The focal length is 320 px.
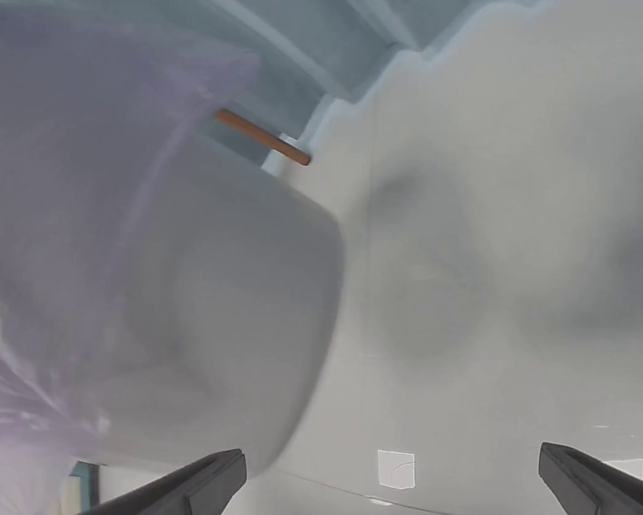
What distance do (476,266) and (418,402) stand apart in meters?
0.176

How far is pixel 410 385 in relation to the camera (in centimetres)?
35.6

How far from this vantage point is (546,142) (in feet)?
1.048

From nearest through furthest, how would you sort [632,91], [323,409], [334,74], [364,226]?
1. [632,91]
2. [323,409]
3. [364,226]
4. [334,74]

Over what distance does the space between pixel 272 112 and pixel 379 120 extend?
271 millimetres

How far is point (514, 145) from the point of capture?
0.354m

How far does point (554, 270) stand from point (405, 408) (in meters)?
0.237

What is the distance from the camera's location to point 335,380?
0.455 meters

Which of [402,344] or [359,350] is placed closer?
[402,344]

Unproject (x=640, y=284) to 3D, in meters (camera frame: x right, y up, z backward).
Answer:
(0.285, -0.015, -0.196)

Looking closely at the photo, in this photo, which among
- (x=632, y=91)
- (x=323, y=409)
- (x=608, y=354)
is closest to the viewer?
(x=608, y=354)

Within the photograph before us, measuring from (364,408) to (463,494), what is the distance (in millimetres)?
174

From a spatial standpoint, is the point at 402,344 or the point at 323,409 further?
the point at 323,409

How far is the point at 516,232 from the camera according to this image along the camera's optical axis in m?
0.317

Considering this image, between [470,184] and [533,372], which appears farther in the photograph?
[470,184]

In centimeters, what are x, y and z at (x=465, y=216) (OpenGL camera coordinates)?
(18.0, 5.6, -37.9)

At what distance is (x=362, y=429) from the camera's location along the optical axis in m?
0.387

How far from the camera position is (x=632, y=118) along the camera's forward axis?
0.239m

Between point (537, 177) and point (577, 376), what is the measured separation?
0.756ft

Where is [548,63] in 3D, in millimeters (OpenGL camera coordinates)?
(301, 291, -347)

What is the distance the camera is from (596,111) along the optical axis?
276 millimetres

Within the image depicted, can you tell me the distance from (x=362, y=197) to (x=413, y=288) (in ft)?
0.693

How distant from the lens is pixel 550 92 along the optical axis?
333 millimetres
